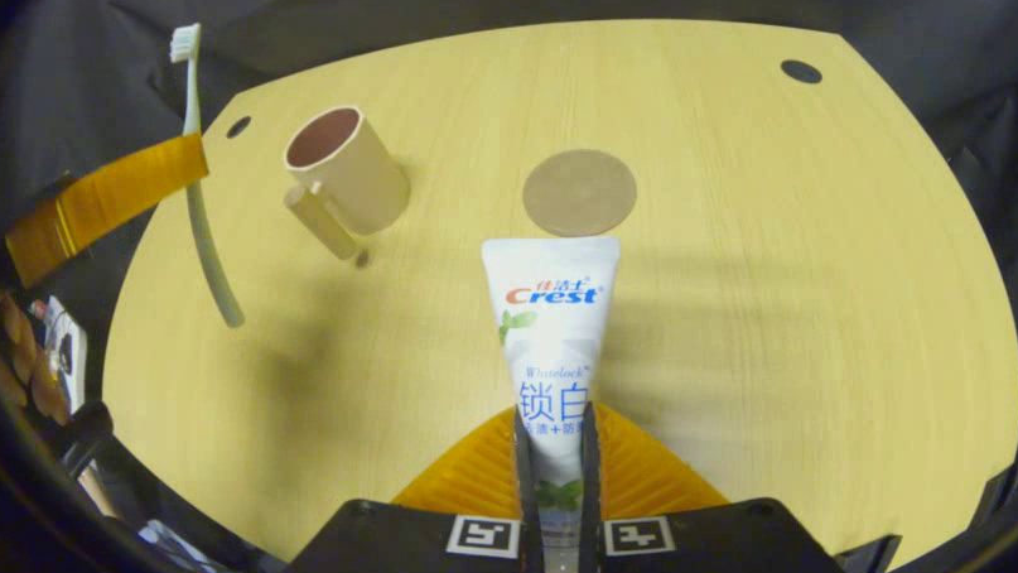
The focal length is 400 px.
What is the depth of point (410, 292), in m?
0.27
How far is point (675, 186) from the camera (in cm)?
29.5
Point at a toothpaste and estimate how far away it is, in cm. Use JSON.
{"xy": [551, 274], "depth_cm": 13.9}
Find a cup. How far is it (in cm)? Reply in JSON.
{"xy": [343, 167], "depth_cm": 25.0}
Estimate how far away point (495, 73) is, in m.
0.43
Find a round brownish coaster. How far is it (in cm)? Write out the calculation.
Pixel: (579, 194)
Edges: (524, 193), (636, 193)
Apparent size = 636 - 524 = 112 px
Real size ≈ 8.6 cm
Depth = focal length * real size / apparent size = 400 * 8.6 / 112 = 30.7 cm
